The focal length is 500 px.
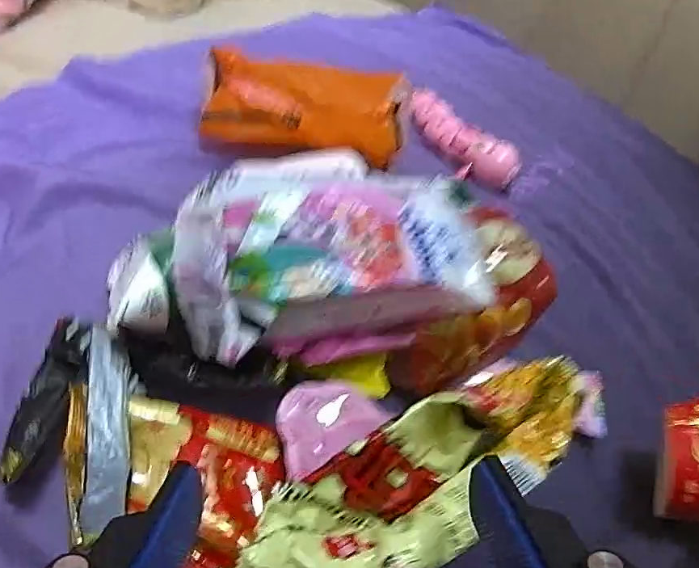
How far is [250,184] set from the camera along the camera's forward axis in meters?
0.165

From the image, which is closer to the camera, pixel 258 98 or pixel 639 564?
pixel 639 564

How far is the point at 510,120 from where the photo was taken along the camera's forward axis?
1.598ft

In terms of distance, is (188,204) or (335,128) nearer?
(188,204)

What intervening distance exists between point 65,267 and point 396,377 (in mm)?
161

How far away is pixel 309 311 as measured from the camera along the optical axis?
16.2 centimetres

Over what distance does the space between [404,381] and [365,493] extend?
66 mm

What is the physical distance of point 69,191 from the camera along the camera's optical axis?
0.781 ft

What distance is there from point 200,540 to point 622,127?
0.746 m

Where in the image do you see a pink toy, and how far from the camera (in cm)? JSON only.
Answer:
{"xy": [461, 140], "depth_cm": 36.9}

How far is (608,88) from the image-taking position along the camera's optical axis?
0.752m

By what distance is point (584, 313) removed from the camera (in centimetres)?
27.4

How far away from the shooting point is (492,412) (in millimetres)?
155

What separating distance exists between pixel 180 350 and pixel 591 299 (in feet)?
0.808

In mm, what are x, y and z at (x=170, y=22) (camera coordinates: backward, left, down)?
(-538, 219, -340)

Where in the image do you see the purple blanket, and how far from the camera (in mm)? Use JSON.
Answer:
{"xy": [0, 196], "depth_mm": 229}

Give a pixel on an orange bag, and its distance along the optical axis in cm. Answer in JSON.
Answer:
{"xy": [299, 107], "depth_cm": 28.0}

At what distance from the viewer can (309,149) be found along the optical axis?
28.3cm

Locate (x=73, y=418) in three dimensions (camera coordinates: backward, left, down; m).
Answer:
(-0.135, 0.088, 0.041)

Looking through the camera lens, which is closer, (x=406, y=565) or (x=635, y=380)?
(x=406, y=565)
